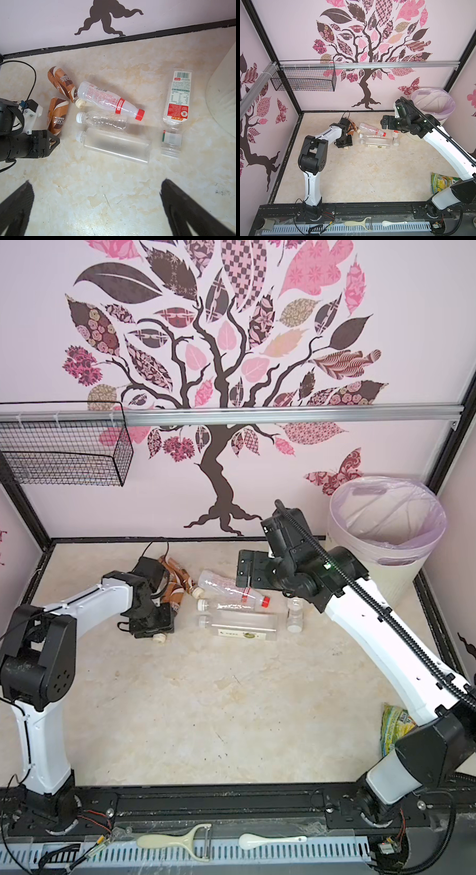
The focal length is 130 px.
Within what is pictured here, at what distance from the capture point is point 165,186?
0.10 m

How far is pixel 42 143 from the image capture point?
309mm

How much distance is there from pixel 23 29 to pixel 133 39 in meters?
0.44

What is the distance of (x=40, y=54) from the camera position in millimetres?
528

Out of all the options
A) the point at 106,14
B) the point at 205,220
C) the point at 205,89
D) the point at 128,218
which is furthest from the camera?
the point at 106,14

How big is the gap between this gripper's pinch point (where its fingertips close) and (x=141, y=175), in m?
0.30

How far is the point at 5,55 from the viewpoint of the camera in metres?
0.58

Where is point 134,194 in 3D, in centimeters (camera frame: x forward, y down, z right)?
(36.1, 18.3, 3.9)

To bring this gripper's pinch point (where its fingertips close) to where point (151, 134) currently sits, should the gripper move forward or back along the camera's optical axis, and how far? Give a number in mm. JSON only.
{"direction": "forward", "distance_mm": 293}

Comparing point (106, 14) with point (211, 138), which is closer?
point (211, 138)

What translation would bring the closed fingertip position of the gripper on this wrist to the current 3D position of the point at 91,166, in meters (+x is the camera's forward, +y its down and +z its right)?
(0.296, 0.089, -0.065)

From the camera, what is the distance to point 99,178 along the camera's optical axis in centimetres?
38.1

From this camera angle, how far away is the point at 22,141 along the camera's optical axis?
0.917ft

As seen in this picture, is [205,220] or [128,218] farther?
[128,218]

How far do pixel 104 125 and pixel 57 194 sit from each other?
0.801 feet

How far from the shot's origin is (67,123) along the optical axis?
434mm

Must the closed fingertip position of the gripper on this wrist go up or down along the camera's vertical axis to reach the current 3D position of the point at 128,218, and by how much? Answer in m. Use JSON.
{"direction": "down", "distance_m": 0.188}

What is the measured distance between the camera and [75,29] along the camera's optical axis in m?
0.47

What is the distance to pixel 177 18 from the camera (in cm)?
44.8

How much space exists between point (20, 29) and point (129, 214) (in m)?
0.71

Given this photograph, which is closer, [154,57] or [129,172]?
[129,172]

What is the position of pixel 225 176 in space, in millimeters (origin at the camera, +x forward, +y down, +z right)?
(345, 122, 233)

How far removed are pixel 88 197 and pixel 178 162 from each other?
0.838 feet

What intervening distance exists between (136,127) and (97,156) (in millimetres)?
141

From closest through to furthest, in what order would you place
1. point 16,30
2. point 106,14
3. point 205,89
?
point 205,89
point 106,14
point 16,30

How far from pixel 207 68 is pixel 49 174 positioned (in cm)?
55.1

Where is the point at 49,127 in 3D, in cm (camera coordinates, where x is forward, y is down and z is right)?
(38.7, 2.9, -21.5)
